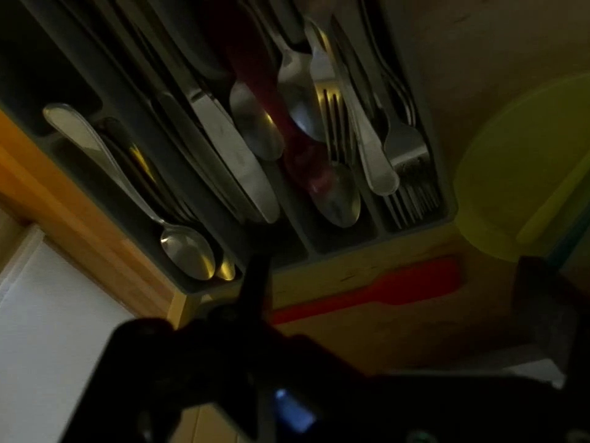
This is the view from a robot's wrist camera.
Q1. How far does the point at 129,111 lie from the point of view of this shot?
A1. About 30.7cm.

Q2. Find which of the red plastic spoon @ 262,87 and the point at 153,283 lies farther from the camera.
A2. The point at 153,283.

Q3. Going by depth from the camera, is the yellow plastic utensil @ 562,187 the nearer one relative to the point at 332,278?
A3. Yes.

Q4. Looking at this photo, what's the depth of the point at 409,245?
A4. About 43.0cm.

Q5. Say the depth of the point at 418,224.
A5. About 35.6cm.

Q6. What is the distance between the camera and the point at 173,239?
A6. About 38.7cm.

